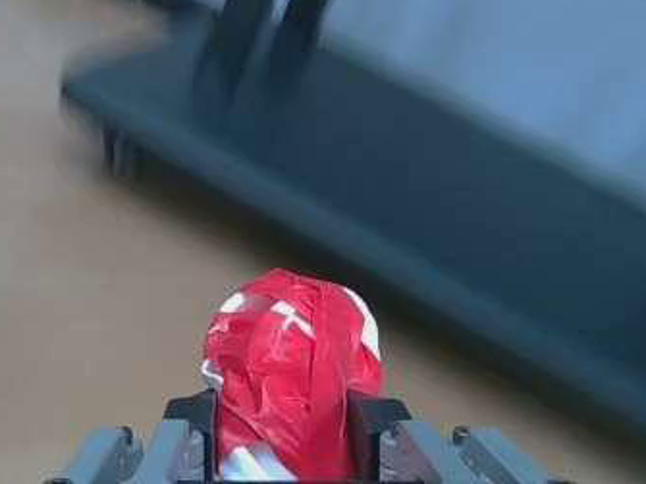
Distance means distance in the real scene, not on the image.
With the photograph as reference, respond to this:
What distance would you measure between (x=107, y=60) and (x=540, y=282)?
40.8 centimetres

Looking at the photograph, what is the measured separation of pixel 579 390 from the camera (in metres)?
0.557

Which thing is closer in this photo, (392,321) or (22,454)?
(22,454)

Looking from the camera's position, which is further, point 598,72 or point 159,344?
point 598,72

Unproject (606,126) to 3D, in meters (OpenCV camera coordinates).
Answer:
(0.333, -0.137, 0.930)

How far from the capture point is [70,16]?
2.946 feet

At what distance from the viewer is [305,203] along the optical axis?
580 mm

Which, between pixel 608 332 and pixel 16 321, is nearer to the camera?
pixel 16 321

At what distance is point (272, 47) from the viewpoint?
32.05 inches

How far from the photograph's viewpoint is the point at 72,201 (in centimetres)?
60.2

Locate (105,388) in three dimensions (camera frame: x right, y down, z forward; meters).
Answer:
(-0.137, 0.092, 0.461)

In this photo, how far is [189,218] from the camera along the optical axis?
64.9 centimetres

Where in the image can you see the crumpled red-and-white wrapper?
(290, 373)

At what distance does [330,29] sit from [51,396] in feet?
2.187

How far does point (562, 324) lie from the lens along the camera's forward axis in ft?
1.924

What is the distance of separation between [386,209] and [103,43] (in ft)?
1.478

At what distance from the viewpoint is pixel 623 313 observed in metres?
0.641

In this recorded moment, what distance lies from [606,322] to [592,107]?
1.286 ft
